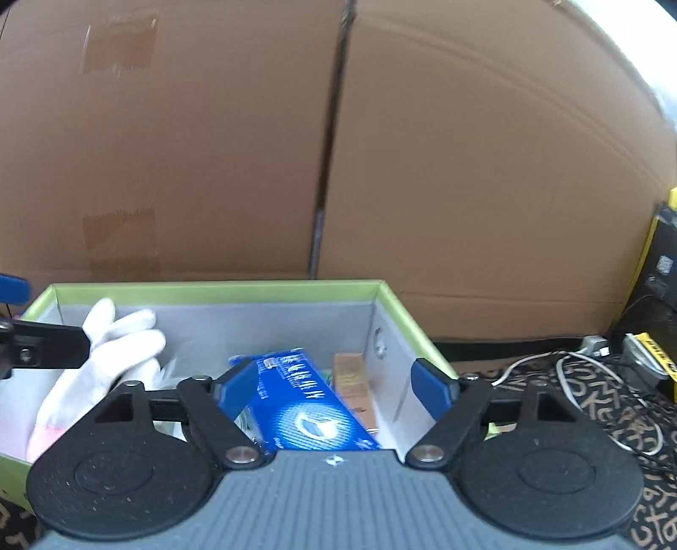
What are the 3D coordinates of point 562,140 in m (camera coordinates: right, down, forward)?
(0.234, -0.152, 0.237)

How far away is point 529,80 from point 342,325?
0.953 feet

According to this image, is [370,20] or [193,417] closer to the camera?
[193,417]

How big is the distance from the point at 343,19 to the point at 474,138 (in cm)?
14.4

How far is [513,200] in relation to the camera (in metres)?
0.258

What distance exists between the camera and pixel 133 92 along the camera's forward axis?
162mm

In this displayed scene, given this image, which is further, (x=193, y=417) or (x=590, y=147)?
(x=590, y=147)

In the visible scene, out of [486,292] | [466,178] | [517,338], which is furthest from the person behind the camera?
[517,338]

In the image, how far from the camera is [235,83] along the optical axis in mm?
180

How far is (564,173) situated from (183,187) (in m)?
0.359

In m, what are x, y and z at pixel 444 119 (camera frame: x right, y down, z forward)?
(0.087, -0.135, 0.216)

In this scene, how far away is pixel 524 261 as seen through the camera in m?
0.290

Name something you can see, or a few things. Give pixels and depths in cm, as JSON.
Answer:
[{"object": "tall cardboard wall", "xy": [339, 148], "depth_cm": 21.5}, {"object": "blue carton", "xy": [305, 406], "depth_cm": 17.5}, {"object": "white glove", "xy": [114, 351], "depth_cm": 16.1}, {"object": "brown packet", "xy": [353, 380], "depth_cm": 22.7}]

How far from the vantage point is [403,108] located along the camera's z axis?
0.209m

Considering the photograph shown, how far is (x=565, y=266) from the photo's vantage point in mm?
307

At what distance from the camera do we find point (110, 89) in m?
0.154

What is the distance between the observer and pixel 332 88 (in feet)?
0.642

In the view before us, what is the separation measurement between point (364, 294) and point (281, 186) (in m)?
0.104
